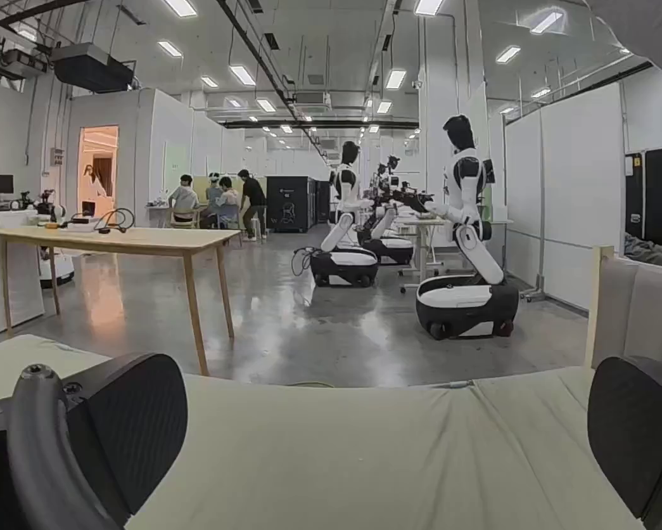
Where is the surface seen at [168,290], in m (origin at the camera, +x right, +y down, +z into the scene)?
(-1.797, 0.342, 3.786)

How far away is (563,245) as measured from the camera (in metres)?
2.576

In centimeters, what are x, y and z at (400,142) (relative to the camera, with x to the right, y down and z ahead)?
(164.4, -291.4, 810.9)

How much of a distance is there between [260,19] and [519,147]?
6.621 m

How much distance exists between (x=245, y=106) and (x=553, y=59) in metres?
7.920

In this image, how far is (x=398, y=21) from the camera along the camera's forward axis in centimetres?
593.8

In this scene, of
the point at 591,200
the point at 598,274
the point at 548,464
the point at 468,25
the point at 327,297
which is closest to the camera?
the point at 548,464

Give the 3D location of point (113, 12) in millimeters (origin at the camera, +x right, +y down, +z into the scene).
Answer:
(-5228, -5188, 5815)

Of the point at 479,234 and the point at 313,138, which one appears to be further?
the point at 313,138

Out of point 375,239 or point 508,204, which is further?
point 375,239

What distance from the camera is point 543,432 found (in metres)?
0.670

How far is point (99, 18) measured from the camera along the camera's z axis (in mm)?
5630

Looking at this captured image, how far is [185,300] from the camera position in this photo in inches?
137.41

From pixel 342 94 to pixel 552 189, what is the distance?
7159mm

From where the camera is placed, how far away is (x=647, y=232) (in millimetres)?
2973

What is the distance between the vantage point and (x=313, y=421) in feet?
2.766

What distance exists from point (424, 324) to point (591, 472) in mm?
1960

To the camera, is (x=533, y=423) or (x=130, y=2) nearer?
(x=533, y=423)

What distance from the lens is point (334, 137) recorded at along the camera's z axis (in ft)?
27.286

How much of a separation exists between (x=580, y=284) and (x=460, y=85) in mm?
4220

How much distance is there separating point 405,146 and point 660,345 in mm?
8179

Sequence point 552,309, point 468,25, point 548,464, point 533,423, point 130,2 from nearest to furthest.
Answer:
point 548,464 → point 533,423 → point 552,309 → point 468,25 → point 130,2

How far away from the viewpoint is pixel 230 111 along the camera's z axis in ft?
26.593
